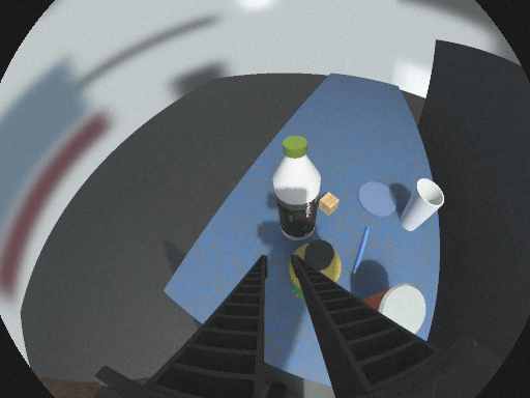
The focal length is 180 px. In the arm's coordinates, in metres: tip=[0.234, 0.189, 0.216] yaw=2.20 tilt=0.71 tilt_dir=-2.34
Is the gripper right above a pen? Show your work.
Pen: at (361, 250)
Where the gripper would land, going straight down: (288, 291)
Offset right in the image: about 0.144 m
Offset up in the image: about 0.056 m
Image right, in the arm's axes = (cos(yaw), sin(yaw)) = (cos(2.20), sin(2.20)) = (-0.589, 0.808)
Image up, in the arm's axes = (-sin(yaw), cos(yaw)) = (-0.808, -0.589)
Move = offset right * image right + offset up * image up = 0.144 * (-0.589, 0.808) + 0.056 * (-0.808, -0.589) = (-0.130, 0.083) m
Target = tip + move = (0.234, 0.189) + (-0.130, 0.083) = (0.104, 0.272) m
Distance to move = sqrt((-0.130)^2 + 0.083^2) = 0.154 m
Lined up (within 0.02 m)? 0.154 >= 0.02, so no
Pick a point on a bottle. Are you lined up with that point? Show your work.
Bottle: at (319, 259)
Where the gripper would land, going straight down: (288, 291)
Offset right in the image: about 0.037 m
Offset up in the image: about 0.005 m
Image right, in the arm's axes = (cos(yaw), sin(yaw)) = (cos(2.20), sin(2.20)) = (-0.589, 0.808)
Image up, in the arm's axes = (-sin(yaw), cos(yaw)) = (-0.808, -0.589)
Move = offset right * image right + offset up * image up = 0.037 * (-0.589, 0.808) + 0.005 * (-0.808, -0.589) = (-0.026, 0.027) m
Target = tip + move = (0.234, 0.189) + (-0.026, 0.027) = (0.208, 0.216) m
Distance to move = sqrt((-0.026)^2 + 0.027^2) = 0.037 m
Lined up (within 0.02 m)? 0.037 >= 0.02, so no
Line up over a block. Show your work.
Block: at (328, 203)
Where the gripper would land, going straight down: (288, 291)
Offset right in the image: about 0.094 m
Offset up in the image: about 0.157 m
Image right, in the arm's axes = (cos(yaw), sin(yaw)) = (cos(2.20), sin(2.20)) = (-0.589, 0.808)
Image up, in the arm's axes = (-sin(yaw), cos(yaw)) = (-0.808, -0.589)
Move = offset right * image right + offset up * image up = 0.094 * (-0.589, 0.808) + 0.157 * (-0.808, -0.589) = (-0.182, -0.017) m
Target = tip + move = (0.234, 0.189) + (-0.182, -0.017) = (0.052, 0.172) m
Distance to move = sqrt((-0.182)^2 + (-0.017)^2) = 0.183 m
Lined up before the move (within 0.02 m)? 0.183 >= 0.02, so no
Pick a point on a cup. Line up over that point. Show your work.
Cup: at (420, 205)
Where the gripper would land, going straight down: (288, 291)
Offset right in the image: about 0.256 m
Offset up in the image: about 0.087 m
Image right, in the arm's axes = (cos(yaw), sin(yaw)) = (cos(2.20), sin(2.20)) = (-0.589, 0.808)
Image up, in the arm's axes = (-sin(yaw), cos(yaw)) = (-0.808, -0.589)
Move = offset right * image right + offset up * image up = 0.256 * (-0.589, 0.808) + 0.087 * (-0.808, -0.589) = (-0.221, 0.156) m
Target = tip + move = (0.234, 0.189) + (-0.221, 0.156) = (0.013, 0.345) m
Distance to move = sqrt((-0.221)^2 + 0.156^2) = 0.271 m
Lined up before the move (within 0.02 m)? 0.271 >= 0.02, so no
